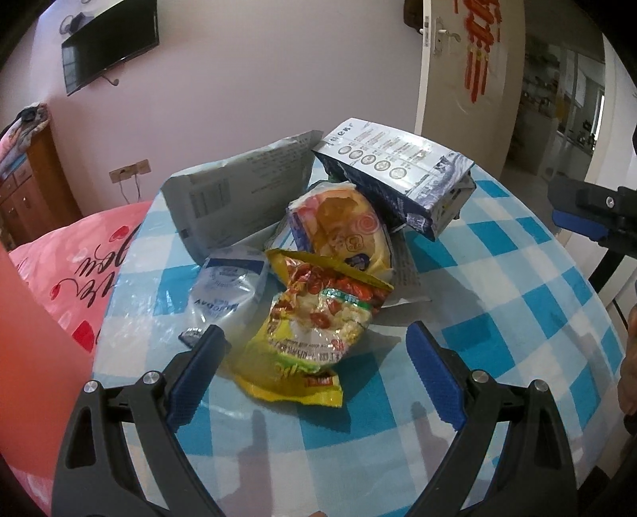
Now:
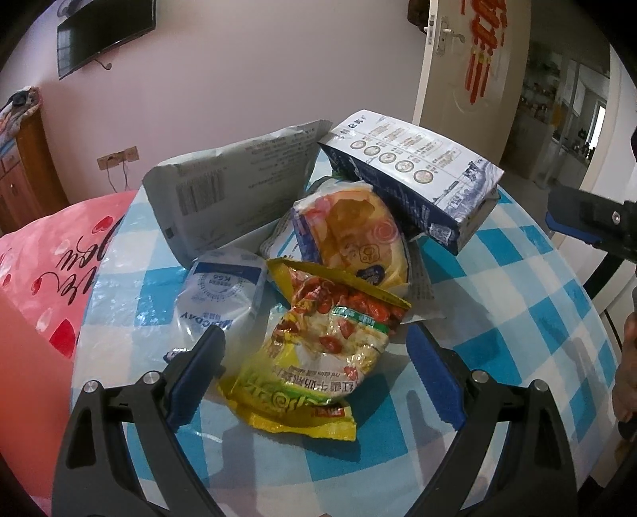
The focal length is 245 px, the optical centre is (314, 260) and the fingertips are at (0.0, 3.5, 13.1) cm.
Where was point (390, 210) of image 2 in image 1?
[372, 204]
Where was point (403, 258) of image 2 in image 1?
[385, 246]
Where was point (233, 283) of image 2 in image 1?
[240, 274]
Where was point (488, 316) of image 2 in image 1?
[479, 302]
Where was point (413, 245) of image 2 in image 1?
[398, 236]
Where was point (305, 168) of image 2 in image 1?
[302, 174]
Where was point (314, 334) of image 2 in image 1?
[305, 311]
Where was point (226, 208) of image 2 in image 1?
[233, 211]
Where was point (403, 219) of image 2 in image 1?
[387, 213]
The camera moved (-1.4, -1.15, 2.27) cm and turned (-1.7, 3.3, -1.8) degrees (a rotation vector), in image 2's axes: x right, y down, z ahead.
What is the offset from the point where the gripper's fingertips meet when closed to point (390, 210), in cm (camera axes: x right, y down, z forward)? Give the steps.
Match in image 1: (372, 204)
Lens distortion: small
Corrected for the turn = (372, 204) rotated by (1.7, -3.3, 1.8) degrees = (359, 199)
Shift in x = 359 - 390 = -31 px
Pixels from centre = 359 - 314 = 45 px
Depth = (focal length · move right - pixels from centre · move ahead) / shift = (245 · (-1.4) - 45 · 2.27) / (-31) = (-343 - 102.15) / (-31) = -445.15 / (-31) = 14.4 cm
Right of the camera ≈ 4.7 cm
Down from the camera ≈ -3.1 cm
Offset = (right, down, depth) - fingertips = (4.7, -3.1, 14.4) - (0.0, 3.5, 13.1) = (4.7, -6.6, 1.3) cm
Between the fingers? no
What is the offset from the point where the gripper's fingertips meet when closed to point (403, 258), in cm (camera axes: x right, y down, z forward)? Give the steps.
Match in image 1: (385, 246)
Lens distortion: small
Corrected for the turn = (385, 246) rotated by (1.7, -3.3, 1.8) degrees = (371, 241)
Shift in x = 371 - 403 = -32 px
Pixels from centre = 371 - 314 = 57 px
Depth = (focal length · move right - pixels from centre · move ahead) / shift = (245 · (-1.4) - 57 · 2.27) / (-32) = (-343 - 129.39) / (-32) = -472.39 / (-32) = 14.8 cm
Right of the camera ≈ 5.6 cm
Down from the camera ≈ -0.1 cm
Offset = (right, down, depth) - fingertips = (5.6, -0.1, 14.8) - (0.0, 3.5, 13.1) = (5.6, -3.6, 1.7) cm
Between the fingers? no
